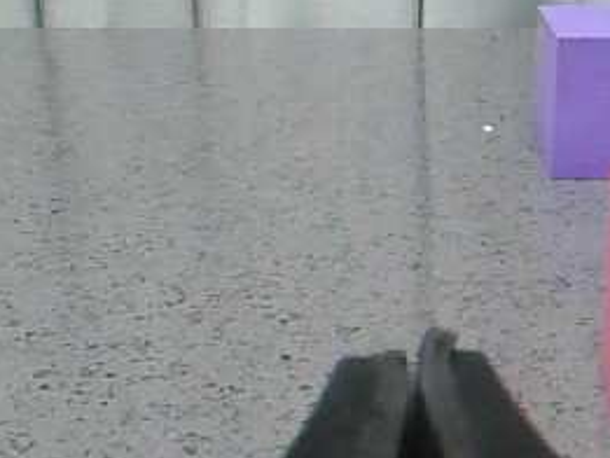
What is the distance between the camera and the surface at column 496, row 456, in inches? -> 3.7 in.
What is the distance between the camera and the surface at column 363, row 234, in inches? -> 16.2 in.
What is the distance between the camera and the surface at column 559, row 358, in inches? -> 12.8 in.
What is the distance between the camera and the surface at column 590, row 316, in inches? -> 13.7 in.
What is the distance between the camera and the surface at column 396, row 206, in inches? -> 17.2 in.
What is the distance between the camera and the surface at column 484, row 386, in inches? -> 4.3 in.
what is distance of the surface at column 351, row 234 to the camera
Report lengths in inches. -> 16.2 in.
